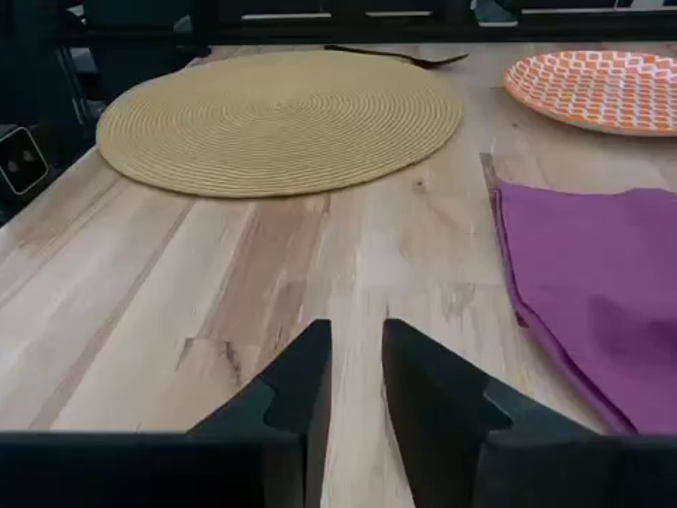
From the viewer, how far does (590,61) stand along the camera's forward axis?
1.750ft

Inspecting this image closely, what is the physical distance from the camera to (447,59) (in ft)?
1.89

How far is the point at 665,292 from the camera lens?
262 mm

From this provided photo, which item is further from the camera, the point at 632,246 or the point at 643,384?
the point at 632,246

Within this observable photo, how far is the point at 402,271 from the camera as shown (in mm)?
281

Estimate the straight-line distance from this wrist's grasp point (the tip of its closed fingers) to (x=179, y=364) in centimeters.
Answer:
15.0

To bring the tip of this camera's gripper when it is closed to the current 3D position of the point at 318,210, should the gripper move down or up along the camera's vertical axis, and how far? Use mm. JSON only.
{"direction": "up", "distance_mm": 50}

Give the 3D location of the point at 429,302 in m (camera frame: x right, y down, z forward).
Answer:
(0.050, 0.027, 0.260)

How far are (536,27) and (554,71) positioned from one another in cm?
15.1

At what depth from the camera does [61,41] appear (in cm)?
71.4

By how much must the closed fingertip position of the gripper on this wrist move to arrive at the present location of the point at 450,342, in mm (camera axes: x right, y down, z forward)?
(53, 26, 129)

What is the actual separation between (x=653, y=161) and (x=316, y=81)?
34.7 cm

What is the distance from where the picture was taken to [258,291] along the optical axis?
26.9cm

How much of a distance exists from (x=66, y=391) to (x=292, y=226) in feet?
0.55

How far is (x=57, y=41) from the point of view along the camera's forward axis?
71.5 centimetres

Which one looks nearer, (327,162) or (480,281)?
(480,281)

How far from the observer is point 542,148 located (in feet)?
1.32

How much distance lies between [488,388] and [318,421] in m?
0.03

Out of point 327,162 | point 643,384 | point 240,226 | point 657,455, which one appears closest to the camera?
point 657,455

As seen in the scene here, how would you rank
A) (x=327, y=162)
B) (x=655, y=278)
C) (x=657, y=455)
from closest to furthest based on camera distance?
(x=657, y=455) → (x=655, y=278) → (x=327, y=162)

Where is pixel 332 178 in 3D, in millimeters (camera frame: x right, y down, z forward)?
(-5, -59, 359)

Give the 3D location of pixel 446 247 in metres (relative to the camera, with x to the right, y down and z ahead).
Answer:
(0.068, -0.004, 0.298)

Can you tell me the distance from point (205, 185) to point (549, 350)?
26.4 cm

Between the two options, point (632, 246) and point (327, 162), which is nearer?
point (632, 246)

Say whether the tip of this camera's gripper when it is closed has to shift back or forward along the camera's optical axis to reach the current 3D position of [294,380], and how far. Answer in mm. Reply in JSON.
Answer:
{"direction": "back", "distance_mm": 37}

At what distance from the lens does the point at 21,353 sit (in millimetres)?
234

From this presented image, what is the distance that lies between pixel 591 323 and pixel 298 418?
226 mm
